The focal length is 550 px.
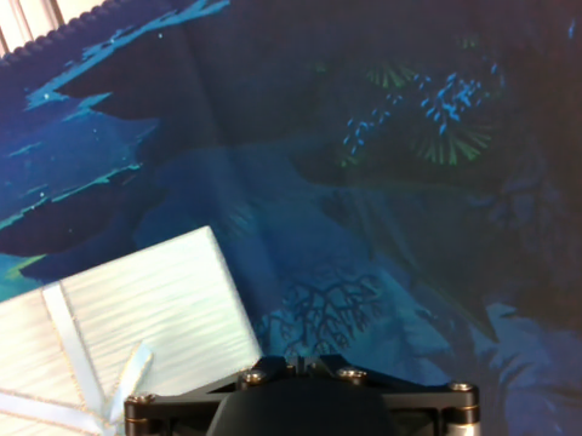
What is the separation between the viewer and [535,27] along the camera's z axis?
290 mm

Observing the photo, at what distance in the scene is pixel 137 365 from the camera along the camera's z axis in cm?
25.5

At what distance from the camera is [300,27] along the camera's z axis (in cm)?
31.1

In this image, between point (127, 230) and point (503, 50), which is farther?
point (127, 230)

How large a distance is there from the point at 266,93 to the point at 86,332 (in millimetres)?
160

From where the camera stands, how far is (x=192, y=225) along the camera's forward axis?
32.6 cm

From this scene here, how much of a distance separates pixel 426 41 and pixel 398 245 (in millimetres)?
113

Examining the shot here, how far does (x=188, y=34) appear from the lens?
0.323 m

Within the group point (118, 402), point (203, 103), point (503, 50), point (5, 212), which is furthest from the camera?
point (5, 212)

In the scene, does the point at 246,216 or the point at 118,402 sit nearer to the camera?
the point at 118,402

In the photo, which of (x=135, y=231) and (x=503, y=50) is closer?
(x=503, y=50)

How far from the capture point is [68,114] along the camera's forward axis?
1.105ft

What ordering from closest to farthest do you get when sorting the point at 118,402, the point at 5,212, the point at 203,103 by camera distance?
the point at 118,402 < the point at 203,103 < the point at 5,212

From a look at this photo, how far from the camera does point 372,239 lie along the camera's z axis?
1.011 ft

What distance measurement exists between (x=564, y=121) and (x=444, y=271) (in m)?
0.102

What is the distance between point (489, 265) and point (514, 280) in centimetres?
1.5

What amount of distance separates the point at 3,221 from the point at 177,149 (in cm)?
12.1

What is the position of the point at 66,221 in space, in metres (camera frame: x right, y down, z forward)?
(-0.137, 0.002, 0.339)

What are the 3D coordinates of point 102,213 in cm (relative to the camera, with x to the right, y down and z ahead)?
(-11.4, -0.3, 33.5)

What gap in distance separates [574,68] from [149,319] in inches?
9.90

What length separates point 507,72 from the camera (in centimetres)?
29.3

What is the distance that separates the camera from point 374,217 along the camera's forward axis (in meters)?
0.308

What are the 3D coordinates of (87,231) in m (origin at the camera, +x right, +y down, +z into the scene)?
(-0.123, 0.009, 0.337)
